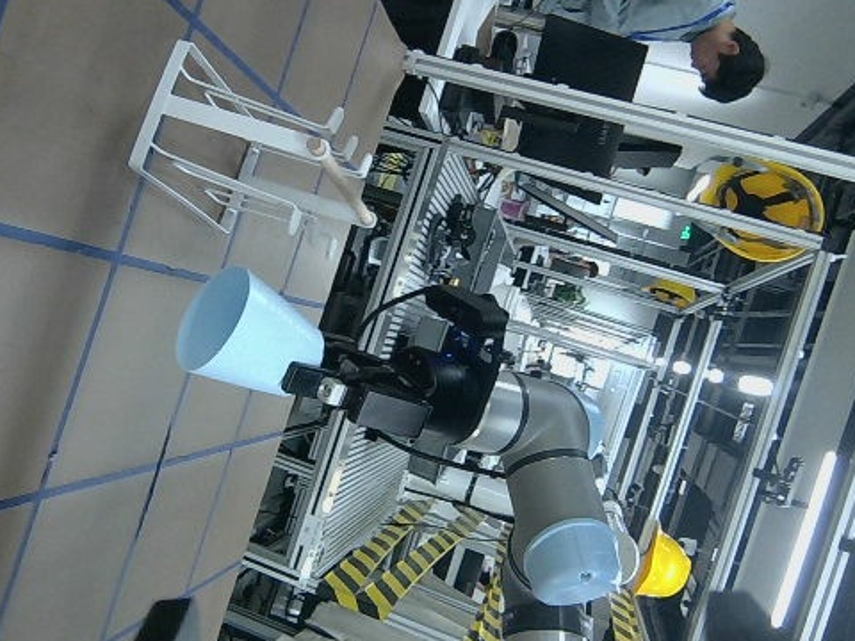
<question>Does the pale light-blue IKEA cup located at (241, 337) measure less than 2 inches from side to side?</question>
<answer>no</answer>
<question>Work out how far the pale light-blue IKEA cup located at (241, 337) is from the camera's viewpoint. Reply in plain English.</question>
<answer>The range from the camera to the pale light-blue IKEA cup located at (241, 337) is 21.5 inches.</answer>
